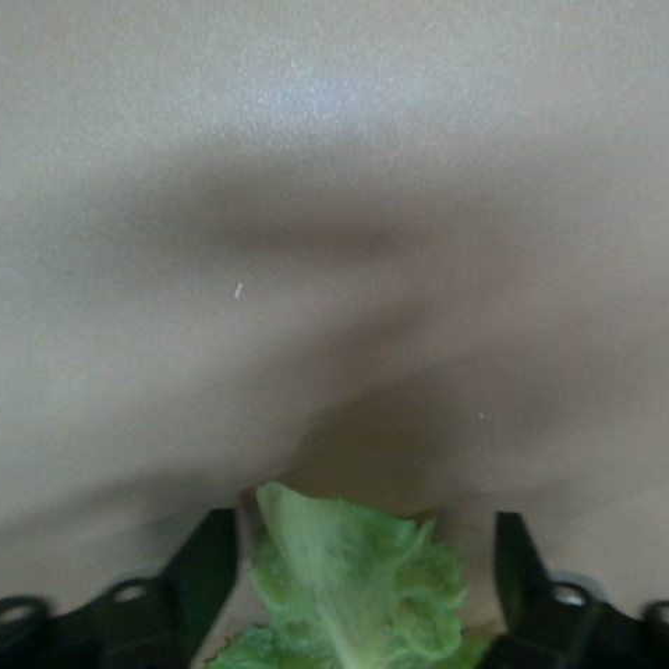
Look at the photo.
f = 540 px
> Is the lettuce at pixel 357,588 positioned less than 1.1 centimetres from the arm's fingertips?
nope
